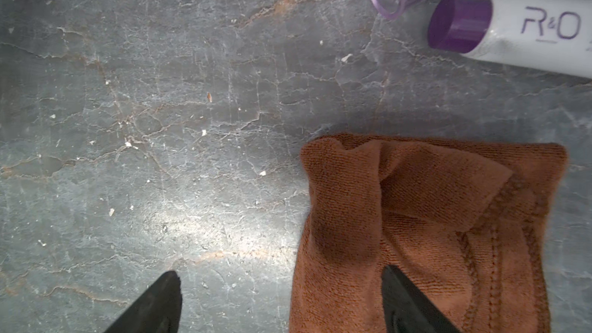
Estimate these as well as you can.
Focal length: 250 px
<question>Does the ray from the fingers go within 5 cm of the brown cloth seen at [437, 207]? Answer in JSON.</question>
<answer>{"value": false}</answer>
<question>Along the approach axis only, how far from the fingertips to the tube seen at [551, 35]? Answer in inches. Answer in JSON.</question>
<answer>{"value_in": 3.2}</answer>
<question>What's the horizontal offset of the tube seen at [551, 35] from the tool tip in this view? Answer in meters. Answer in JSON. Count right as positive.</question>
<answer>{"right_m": 0.141}</answer>
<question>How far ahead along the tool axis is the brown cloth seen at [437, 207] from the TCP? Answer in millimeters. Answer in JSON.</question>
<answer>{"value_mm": 41}</answer>
